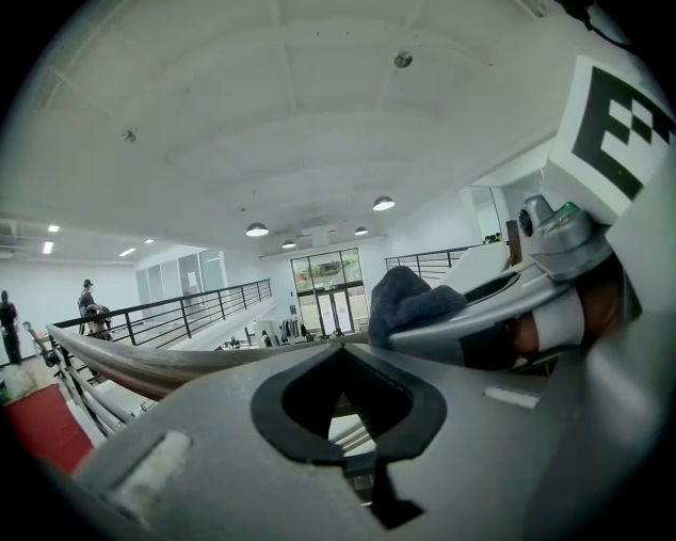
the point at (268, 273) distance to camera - 24.3 ft
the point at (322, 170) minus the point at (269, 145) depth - 3.6 ft
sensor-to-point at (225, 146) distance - 6.9 ft
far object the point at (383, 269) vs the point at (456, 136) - The point at (383, 269)
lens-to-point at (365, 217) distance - 23.1 ft
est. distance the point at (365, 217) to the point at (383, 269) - 8.9 ft
